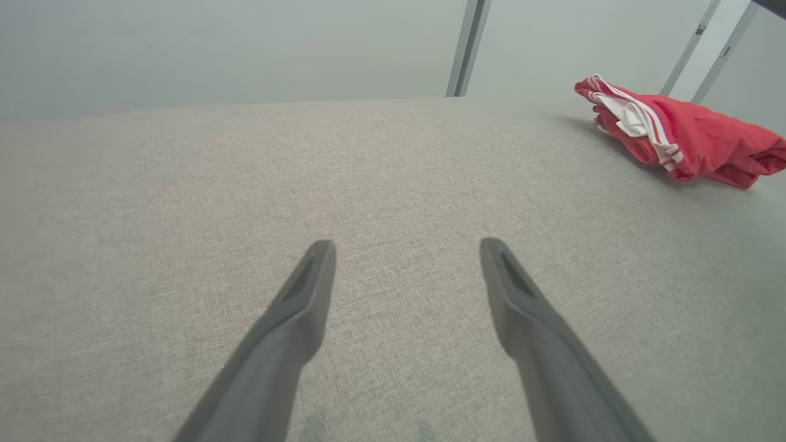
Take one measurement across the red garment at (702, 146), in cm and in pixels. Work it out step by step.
Physical size ≈ 22.2 cm
Edge pixels: (597, 115), (780, 170)
Apparent size = √((780 − 597)² + (170 − 115)²) = 191 px
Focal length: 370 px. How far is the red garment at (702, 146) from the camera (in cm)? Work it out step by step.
Distance = focal length × physical size ÷ apparent size = 370 × 22.2 ÷ 191 = 43.0 cm
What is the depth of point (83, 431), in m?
0.13
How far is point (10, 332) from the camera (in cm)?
15.1
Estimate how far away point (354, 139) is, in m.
0.34
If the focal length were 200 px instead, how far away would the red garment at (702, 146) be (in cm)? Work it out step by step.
Distance = focal length × physical size ÷ apparent size = 200 × 22.2 ÷ 191 = 23.2 cm
